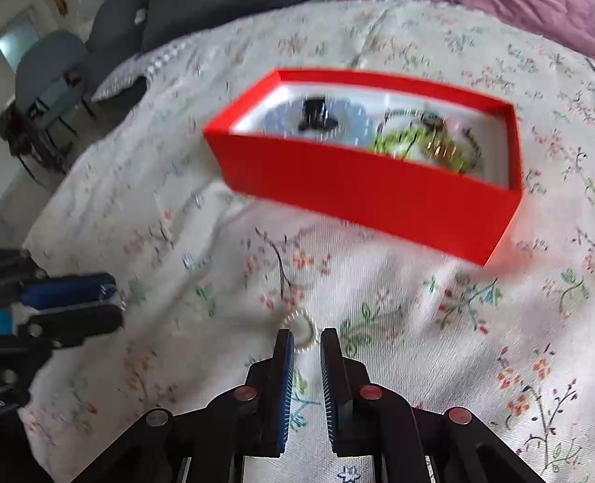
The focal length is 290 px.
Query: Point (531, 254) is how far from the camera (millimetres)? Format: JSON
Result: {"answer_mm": 125}
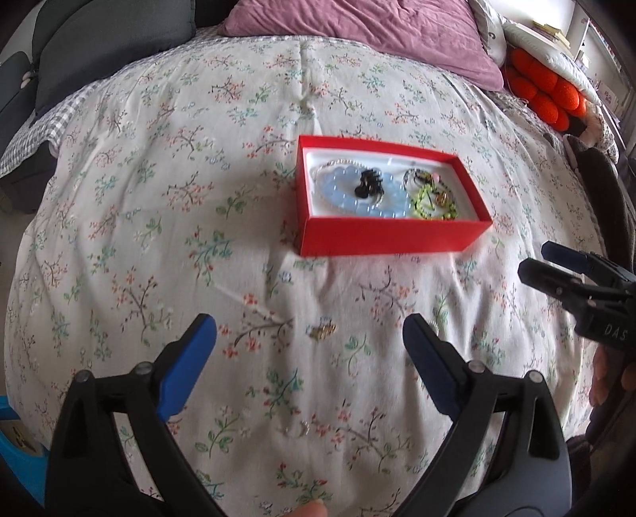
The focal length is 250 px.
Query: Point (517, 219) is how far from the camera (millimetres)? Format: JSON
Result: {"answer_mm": 254}
